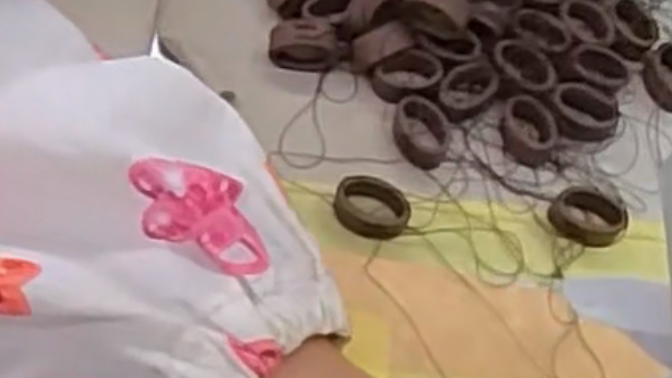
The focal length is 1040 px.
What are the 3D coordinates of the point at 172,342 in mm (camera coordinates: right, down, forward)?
(-34, 31, 214)

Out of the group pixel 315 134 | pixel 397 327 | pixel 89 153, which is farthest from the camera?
pixel 315 134

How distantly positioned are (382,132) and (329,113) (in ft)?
0.056

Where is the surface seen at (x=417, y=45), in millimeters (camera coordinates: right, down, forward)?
(25, -44, 322)

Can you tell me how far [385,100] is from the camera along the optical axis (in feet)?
1.062

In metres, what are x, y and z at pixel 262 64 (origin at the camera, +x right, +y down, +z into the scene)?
(-0.023, -0.039, 0.324)

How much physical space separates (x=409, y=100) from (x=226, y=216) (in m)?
0.111

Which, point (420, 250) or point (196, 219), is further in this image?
point (420, 250)

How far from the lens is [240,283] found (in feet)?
0.733

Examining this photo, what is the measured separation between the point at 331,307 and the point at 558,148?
0.111 m

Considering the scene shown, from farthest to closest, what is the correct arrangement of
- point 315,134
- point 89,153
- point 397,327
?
point 315,134 → point 397,327 → point 89,153

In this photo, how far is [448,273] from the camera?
29.8 centimetres

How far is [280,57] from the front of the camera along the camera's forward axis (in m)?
0.321

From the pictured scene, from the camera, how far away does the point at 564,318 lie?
0.956 feet

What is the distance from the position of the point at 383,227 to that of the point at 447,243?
0.75 inches

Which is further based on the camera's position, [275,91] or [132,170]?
[275,91]

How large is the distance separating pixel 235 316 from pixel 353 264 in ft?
0.259

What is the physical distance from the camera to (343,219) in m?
0.299

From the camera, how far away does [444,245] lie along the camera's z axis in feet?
0.985

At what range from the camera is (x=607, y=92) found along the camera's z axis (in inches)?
12.84

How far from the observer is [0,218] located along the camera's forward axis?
0.224 metres

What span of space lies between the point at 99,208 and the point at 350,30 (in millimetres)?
125
